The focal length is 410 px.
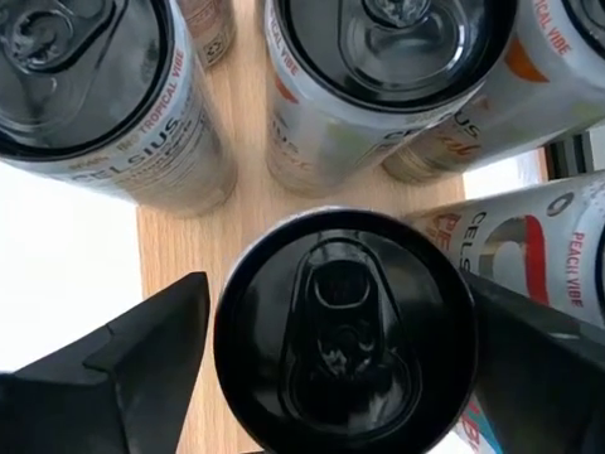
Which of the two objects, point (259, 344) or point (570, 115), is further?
point (570, 115)

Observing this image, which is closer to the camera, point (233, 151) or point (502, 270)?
point (502, 270)

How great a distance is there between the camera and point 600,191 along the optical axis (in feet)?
0.343

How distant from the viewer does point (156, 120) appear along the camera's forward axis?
0.291ft

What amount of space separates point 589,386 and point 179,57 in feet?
0.312

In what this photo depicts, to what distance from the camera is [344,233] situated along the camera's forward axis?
0.282ft

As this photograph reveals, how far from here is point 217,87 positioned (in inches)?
9.49

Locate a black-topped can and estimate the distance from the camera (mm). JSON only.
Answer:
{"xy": [344, 331], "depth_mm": 83}

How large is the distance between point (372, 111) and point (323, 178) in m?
0.082

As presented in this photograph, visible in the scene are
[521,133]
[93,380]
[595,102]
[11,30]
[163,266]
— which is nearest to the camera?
[93,380]

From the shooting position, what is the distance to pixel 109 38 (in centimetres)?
8.5

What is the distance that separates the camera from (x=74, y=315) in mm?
271

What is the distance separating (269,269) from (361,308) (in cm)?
2.1

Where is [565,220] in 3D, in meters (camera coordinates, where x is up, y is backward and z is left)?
(0.002, -0.107, -0.067)

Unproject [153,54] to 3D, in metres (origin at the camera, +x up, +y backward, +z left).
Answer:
(0.036, -0.084, 0.032)

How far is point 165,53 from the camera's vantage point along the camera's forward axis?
84 millimetres

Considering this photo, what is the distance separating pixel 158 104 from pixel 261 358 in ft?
0.190

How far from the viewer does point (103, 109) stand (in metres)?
0.083
